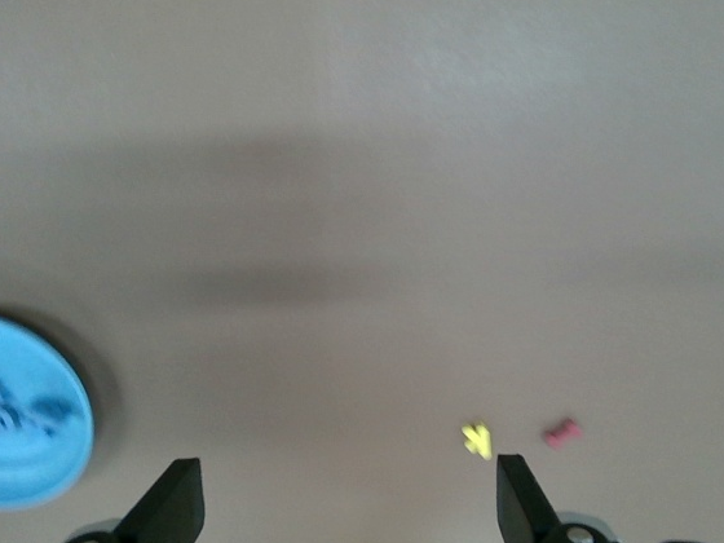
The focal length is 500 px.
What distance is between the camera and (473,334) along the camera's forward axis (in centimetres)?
44.3

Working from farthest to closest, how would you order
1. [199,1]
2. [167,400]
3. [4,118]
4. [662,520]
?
[662,520] > [167,400] > [4,118] > [199,1]

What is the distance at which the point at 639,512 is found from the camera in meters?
0.500

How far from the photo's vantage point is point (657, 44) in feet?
1.208

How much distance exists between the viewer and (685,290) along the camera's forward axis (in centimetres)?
42.6

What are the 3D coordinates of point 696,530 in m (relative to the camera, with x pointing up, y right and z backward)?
(-0.276, 0.355, -0.506)

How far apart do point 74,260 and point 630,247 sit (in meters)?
0.471

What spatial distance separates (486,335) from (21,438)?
44.5 centimetres

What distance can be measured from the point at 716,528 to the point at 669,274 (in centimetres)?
30.3

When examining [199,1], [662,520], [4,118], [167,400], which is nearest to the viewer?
[199,1]

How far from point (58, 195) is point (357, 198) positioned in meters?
0.242

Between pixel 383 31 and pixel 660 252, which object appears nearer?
pixel 383 31

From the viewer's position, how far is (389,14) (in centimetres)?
36.8

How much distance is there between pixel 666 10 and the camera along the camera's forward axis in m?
0.362

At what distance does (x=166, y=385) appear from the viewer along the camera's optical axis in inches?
18.29

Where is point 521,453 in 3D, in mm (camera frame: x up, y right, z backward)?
(-179, 157, -480)

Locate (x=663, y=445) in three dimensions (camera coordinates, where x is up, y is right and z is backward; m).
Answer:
(-0.172, 0.298, -0.475)

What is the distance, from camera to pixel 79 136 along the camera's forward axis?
1.310ft

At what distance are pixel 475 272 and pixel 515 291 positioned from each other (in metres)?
0.040

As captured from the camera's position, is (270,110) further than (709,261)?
No

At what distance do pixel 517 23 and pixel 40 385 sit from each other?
0.506 m

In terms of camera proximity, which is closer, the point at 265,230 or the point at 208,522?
the point at 265,230

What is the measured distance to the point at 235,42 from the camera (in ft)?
1.235
